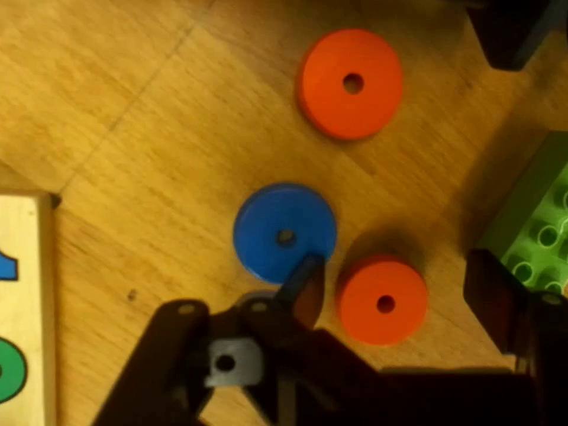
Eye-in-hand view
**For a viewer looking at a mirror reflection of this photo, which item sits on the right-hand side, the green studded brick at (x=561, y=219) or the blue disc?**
the blue disc

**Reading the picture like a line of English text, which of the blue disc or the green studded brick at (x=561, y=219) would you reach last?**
the green studded brick

